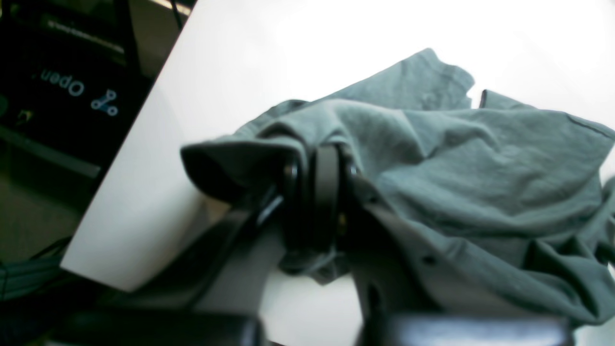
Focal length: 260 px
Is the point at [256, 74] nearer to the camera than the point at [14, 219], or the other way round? The closer one is the point at [256, 74].
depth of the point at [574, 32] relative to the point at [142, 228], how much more 91 mm, approximately.
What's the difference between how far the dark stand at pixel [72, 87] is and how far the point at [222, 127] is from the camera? 394 mm farther.
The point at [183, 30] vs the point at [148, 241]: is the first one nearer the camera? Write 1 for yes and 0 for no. 0
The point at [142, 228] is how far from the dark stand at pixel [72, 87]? Just about 684 mm.
